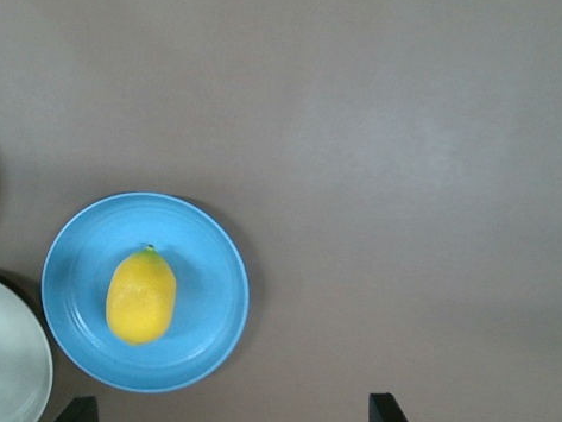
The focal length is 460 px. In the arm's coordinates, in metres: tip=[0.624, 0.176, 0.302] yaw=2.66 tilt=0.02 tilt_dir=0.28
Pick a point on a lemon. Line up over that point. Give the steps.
Lemon: pixel (141, 295)
Spot straight below the gripper: (255, 254)
Offset right in the picture ≈ -0.098 m
Offset up in the picture ≈ -0.023 m
Picture right, in the arm's axes = (cos(yaw), sin(yaw)) = (cos(2.66), sin(2.66)) = (-0.886, 0.463)
Picture up, in the arm's axes = (-sin(yaw), cos(yaw)) = (-0.463, -0.886)
Move = offset right × picture right + offset up × picture up = -0.098 × (-0.886, 0.463) + (-0.023) × (-0.463, -0.886) = (0.097, -0.025) m
Goal = tip + move = (0.624, 0.176) + (0.097, -0.025) = (0.721, 0.151) m
Length of the move = √(0.097² + (-0.025)²) = 0.100 m
Lined up before the move (within 0.02 m)? 0.100 ≥ 0.02, so no
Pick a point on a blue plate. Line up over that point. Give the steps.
Blue plate: pixel (203, 327)
Spot straight below the gripper: (255, 254)
Offset right in the picture ≈ -0.053 m
Offset up in the picture ≈ -0.072 m
Picture right, in the arm's axes = (cos(yaw), sin(yaw)) = (cos(2.66), sin(2.66)) = (-0.886, 0.463)
Picture up, in the arm's axes = (-sin(yaw), cos(yaw)) = (-0.463, -0.886)
Move = offset right × picture right + offset up × picture up = -0.053 × (-0.886, 0.463) + (-0.072) × (-0.463, -0.886) = (0.080, 0.039) m
Goal = tip + move = (0.624, 0.176) + (0.080, 0.039) = (0.704, 0.215) m
Length of the move = √(0.080² + 0.039²) = 0.089 m
Lined up before the move (within 0.02 m)? 0.089 ≥ 0.02, so no
